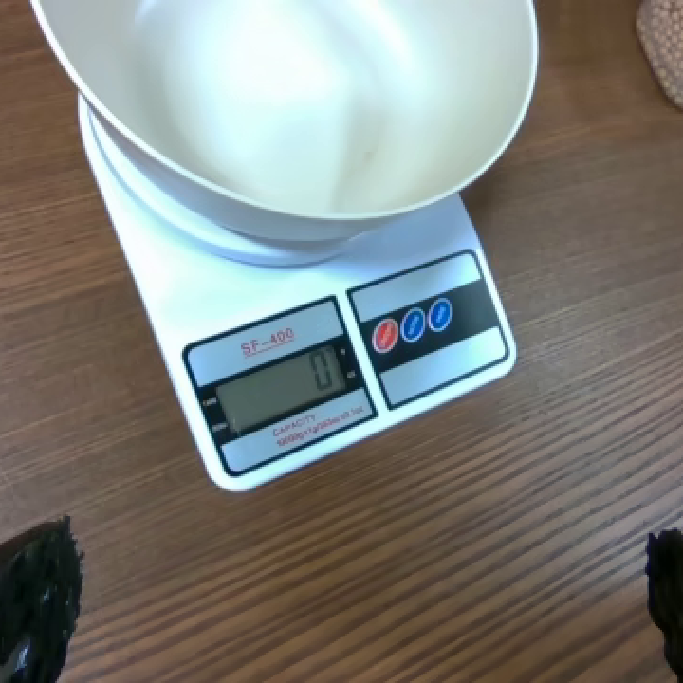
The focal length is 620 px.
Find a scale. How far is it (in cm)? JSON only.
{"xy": [325, 338], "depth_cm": 26.1}
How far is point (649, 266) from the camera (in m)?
0.35
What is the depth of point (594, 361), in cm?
32.7
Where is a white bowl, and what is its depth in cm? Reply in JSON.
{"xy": [312, 114], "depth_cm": 26.1}
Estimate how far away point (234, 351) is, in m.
0.25
